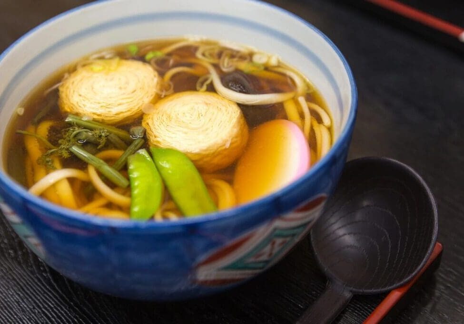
distance camera the green snow pea pod at (144,185)
Options: 31 centimeters | 53 centimeters
31 centimeters
Depth comparison between point (99,118) and point (252,240): which is farther?
Options: point (99,118) | point (252,240)
point (99,118)
Depth comparison between point (455,111) and point (246,211): which is farther?
Options: point (246,211) | point (455,111)
point (455,111)
Find the real distance, not the image one, between the green snow pea pod at (144,185) and point (252,240).
Options: 18 centimeters | 11 centimeters | 4 centimeters | 6 centimeters
6 centimeters
